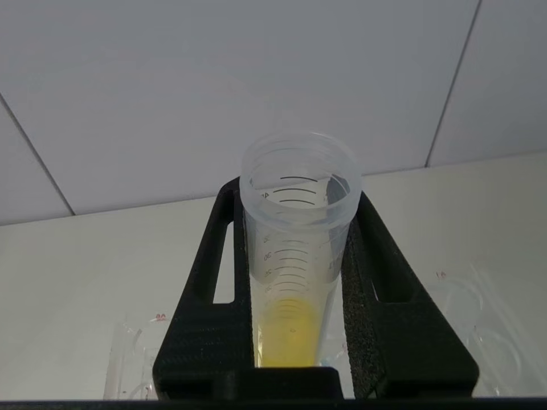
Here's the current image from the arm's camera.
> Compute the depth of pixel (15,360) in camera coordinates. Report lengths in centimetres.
28.6cm.
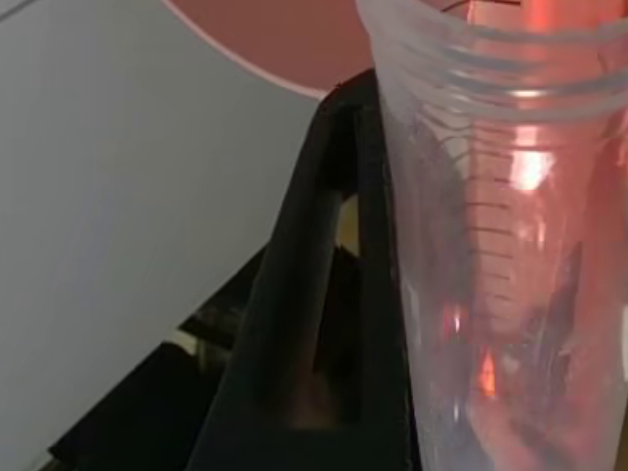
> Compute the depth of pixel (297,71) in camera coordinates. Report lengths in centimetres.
26.9cm.
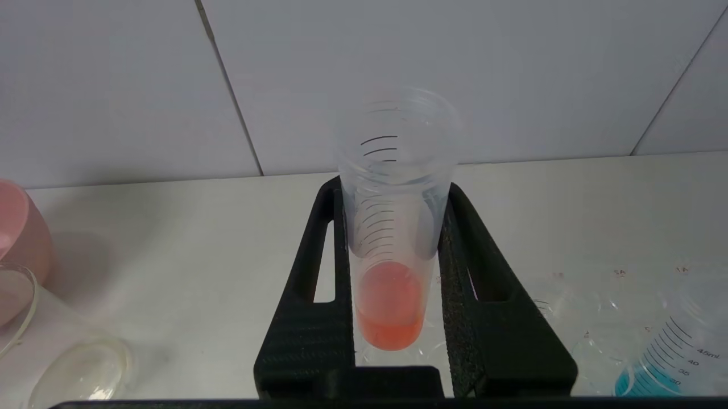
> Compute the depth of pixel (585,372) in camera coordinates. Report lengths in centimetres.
25.3cm.
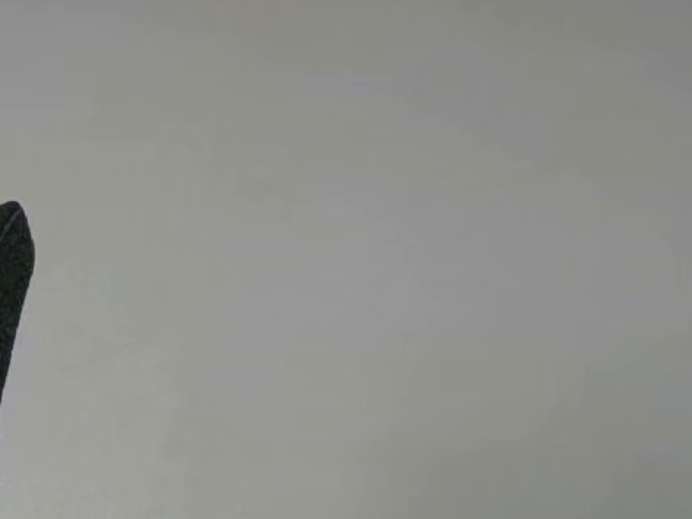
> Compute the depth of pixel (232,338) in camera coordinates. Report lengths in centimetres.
28.0cm.
